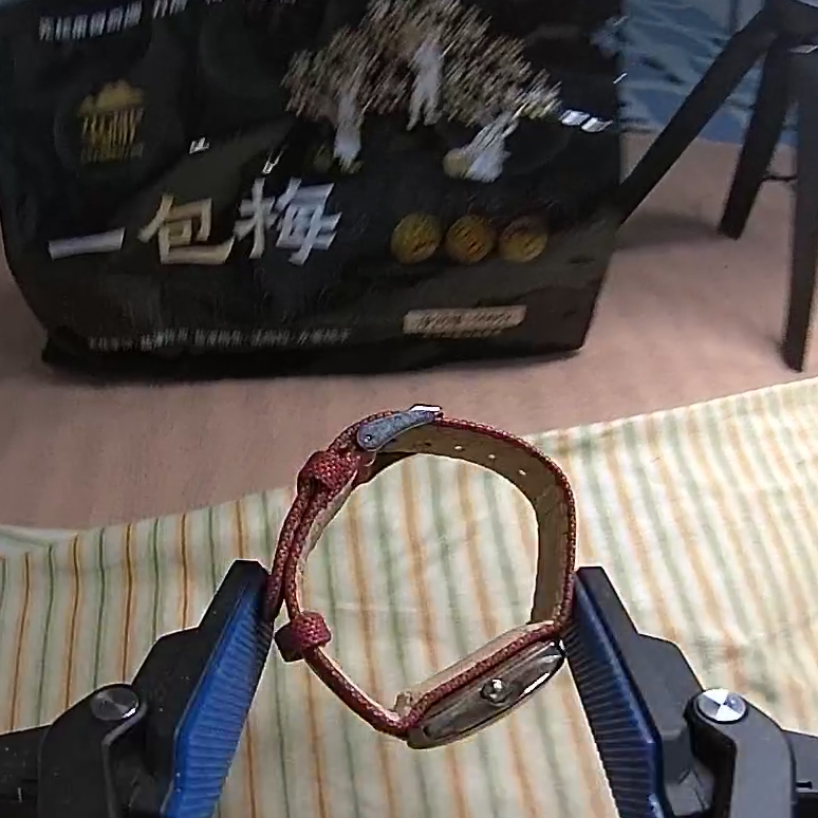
How wide is the watch, for grasping purposes? roughly 5 centimetres
Checking: how far is the watch from my camera right now? roughly 10 centimetres
distance from camera to the dark bag? roughly 22 centimetres
